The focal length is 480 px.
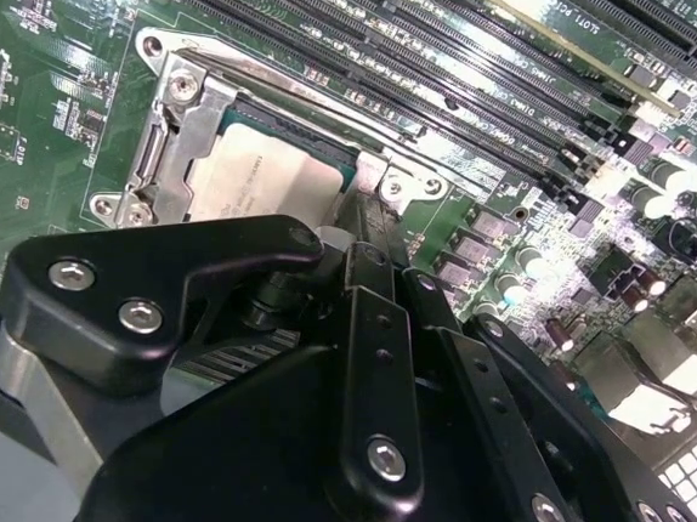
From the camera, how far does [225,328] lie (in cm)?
10.3

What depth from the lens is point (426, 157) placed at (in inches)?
6.02

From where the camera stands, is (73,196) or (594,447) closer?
(594,447)

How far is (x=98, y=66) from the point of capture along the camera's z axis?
13.7 centimetres

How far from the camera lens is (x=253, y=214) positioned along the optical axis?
153 mm

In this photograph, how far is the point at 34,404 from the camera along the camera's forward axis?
0.222 feet

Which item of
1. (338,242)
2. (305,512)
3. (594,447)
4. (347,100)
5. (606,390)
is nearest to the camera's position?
(305,512)

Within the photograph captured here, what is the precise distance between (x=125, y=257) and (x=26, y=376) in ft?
0.073

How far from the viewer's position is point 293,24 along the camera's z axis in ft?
0.432

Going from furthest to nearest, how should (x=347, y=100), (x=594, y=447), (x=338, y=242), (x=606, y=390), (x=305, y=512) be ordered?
(x=606, y=390) → (x=347, y=100) → (x=338, y=242) → (x=594, y=447) → (x=305, y=512)

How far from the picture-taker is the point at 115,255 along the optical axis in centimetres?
7.7

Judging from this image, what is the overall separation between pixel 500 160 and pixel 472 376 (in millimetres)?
86

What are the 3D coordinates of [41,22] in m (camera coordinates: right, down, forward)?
(-0.087, -0.068, 0.131)

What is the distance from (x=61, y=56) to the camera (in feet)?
0.445

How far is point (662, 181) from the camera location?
0.501 feet

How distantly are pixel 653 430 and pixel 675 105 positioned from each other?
0.113 meters

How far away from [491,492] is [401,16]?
0.388 feet

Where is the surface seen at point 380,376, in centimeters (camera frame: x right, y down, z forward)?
(0.5, 1.9, 7.8)

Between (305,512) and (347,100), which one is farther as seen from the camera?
(347,100)

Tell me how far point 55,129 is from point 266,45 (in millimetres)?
73

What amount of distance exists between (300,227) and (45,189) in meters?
0.101

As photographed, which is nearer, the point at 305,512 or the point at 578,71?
the point at 305,512

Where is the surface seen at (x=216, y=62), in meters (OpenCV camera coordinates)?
(-0.038, -0.057, 0.136)
